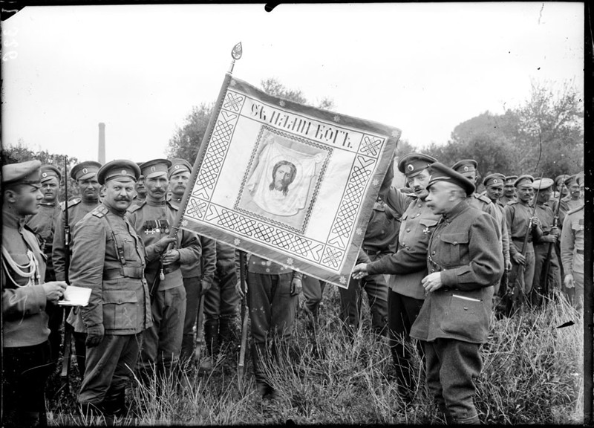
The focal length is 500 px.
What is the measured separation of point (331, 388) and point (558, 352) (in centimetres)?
243

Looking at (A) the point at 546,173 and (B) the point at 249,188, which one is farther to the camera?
(A) the point at 546,173

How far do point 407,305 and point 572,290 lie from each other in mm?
3827

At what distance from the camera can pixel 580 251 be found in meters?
6.83

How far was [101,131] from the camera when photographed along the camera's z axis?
396 inches

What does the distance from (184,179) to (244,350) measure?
223 centimetres

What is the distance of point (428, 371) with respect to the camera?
13.9 ft

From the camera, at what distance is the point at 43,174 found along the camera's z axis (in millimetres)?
6445

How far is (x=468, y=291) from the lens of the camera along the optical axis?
4.04 metres

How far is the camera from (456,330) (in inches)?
154

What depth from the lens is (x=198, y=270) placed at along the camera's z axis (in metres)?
6.16

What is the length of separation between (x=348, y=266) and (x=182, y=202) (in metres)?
1.65

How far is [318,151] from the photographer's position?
467 cm

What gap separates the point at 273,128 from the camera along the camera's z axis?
4.67m

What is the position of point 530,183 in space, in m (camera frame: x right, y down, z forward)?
(4.02, -0.52, 8.55)

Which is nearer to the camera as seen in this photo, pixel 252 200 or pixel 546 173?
pixel 252 200

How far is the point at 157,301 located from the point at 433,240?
290cm

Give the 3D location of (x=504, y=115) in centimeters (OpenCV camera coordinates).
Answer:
(787, -373, 1883)

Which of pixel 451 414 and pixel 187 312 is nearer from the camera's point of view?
pixel 451 414

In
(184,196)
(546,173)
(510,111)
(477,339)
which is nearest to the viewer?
(477,339)

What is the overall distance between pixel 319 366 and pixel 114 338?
1930 mm

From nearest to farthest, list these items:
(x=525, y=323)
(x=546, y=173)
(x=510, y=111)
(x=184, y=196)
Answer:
(x=184, y=196) → (x=525, y=323) → (x=546, y=173) → (x=510, y=111)

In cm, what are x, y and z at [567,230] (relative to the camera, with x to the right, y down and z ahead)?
(381, 24, 699)
